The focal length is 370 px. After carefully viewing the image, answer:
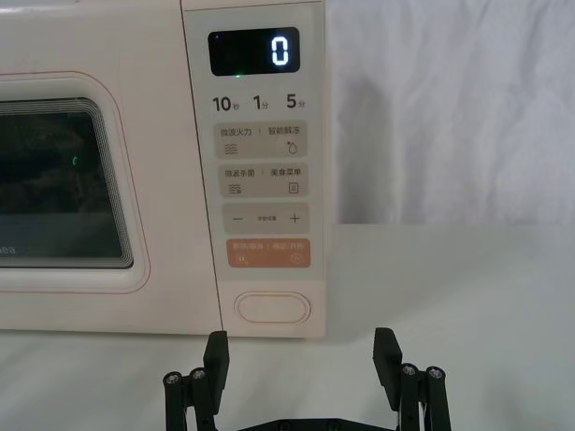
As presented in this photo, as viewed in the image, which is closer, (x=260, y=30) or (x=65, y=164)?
(x=260, y=30)

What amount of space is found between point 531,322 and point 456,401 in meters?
0.125

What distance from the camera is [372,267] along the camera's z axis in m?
0.407

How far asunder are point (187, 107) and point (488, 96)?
459mm

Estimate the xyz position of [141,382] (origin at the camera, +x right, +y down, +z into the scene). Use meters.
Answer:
(-0.107, 0.122, 0.265)

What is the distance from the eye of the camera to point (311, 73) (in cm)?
21.3

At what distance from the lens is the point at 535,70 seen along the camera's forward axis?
495 mm

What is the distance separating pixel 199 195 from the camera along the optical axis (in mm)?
247

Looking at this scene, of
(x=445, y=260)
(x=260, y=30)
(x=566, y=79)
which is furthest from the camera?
(x=566, y=79)

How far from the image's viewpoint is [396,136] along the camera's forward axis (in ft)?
1.809

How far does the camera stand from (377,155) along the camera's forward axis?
56.5 centimetres

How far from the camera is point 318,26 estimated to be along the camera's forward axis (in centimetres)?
20.5

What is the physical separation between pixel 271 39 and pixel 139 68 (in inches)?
3.21

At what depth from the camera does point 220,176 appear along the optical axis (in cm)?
24.1

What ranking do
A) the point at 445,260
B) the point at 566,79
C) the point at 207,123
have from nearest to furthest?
1. the point at 207,123
2. the point at 445,260
3. the point at 566,79

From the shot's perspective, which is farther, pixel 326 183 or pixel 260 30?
pixel 326 183

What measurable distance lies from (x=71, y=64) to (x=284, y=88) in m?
0.131

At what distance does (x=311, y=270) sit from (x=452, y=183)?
0.393 m

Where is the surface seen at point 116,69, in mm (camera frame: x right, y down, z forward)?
(-104, -88, 221)

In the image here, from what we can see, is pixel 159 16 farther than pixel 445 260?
No

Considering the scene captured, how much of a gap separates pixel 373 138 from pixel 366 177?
2.37 inches

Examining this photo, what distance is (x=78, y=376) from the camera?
0.272 metres

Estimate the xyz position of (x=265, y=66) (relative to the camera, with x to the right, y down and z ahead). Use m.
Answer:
(-0.013, -0.086, 0.213)
